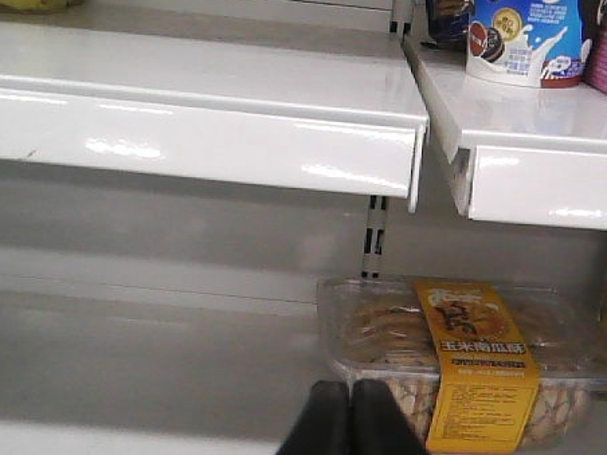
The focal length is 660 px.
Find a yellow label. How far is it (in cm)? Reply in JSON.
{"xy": [489, 371], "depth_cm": 48.4}
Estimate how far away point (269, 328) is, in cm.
68.5
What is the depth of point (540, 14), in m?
0.352
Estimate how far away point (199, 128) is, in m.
0.274
